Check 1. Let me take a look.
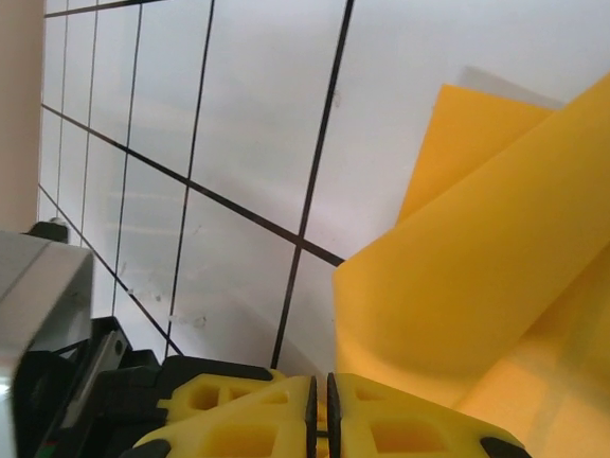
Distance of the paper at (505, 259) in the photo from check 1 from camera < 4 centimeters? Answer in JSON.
{"value": false}
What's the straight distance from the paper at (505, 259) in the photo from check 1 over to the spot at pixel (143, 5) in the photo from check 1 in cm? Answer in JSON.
{"value_cm": 28.9}
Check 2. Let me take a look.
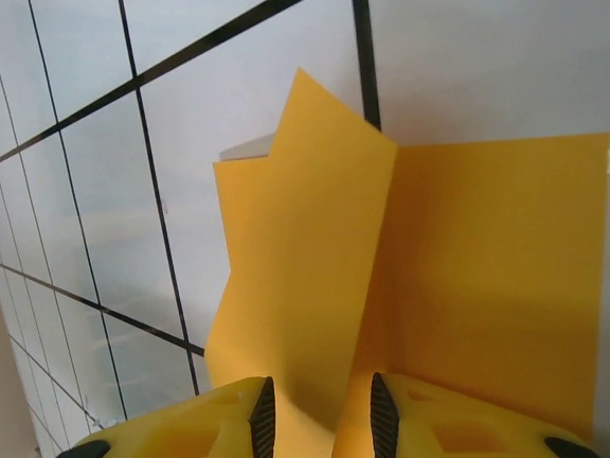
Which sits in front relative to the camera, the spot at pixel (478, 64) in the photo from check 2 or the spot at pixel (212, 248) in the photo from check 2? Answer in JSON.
{"value": "spot at pixel (478, 64) in the photo from check 2"}
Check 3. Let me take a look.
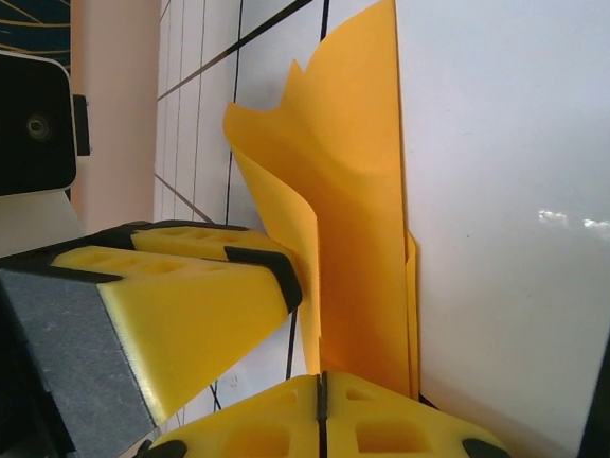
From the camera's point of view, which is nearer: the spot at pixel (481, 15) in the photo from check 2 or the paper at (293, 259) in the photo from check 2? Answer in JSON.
{"value": "spot at pixel (481, 15) in the photo from check 2"}
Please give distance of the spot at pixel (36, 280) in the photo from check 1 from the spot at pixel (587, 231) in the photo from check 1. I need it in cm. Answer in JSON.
{"value_cm": 11.9}
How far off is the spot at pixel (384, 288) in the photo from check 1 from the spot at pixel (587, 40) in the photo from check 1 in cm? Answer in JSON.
{"value_cm": 7.6}
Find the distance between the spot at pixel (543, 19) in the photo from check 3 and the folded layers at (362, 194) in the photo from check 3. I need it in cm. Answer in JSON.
{"value_cm": 5.1}
